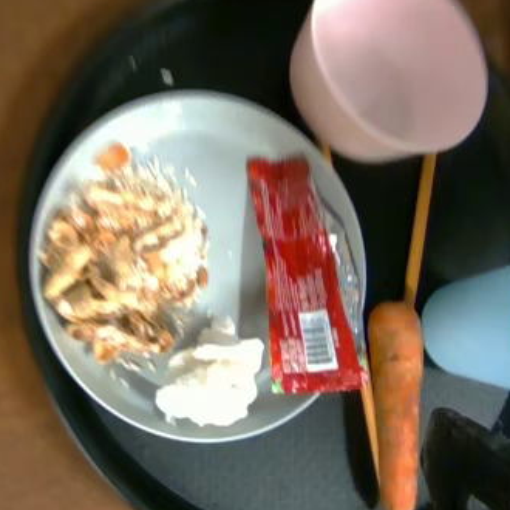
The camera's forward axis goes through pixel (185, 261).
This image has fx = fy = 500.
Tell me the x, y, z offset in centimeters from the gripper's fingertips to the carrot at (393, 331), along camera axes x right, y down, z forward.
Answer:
[12.0, 0.7, 19.2]
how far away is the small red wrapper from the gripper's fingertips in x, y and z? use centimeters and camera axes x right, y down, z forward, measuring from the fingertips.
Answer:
[7.1, 0.9, 18.2]
